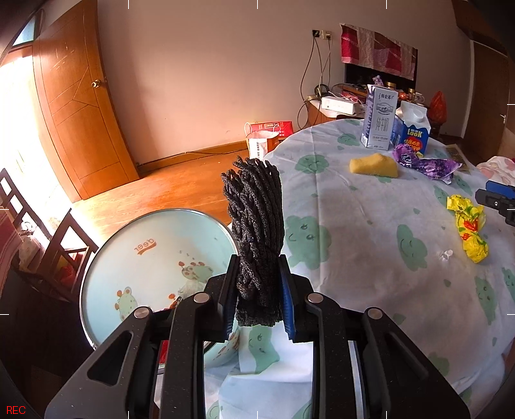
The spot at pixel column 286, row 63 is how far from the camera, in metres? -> 1.247 m
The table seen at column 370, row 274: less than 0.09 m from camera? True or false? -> false
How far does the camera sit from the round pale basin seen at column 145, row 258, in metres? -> 0.288 m
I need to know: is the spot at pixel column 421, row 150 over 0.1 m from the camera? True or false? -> true
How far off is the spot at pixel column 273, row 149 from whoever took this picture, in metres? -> 1.345 m
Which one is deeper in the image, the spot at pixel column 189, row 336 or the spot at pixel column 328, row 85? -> the spot at pixel column 328, row 85
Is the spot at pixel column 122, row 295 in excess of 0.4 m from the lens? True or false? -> false
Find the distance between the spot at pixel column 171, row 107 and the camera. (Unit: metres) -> 1.335 m
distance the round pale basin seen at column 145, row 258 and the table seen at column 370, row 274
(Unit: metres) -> 0.321 m
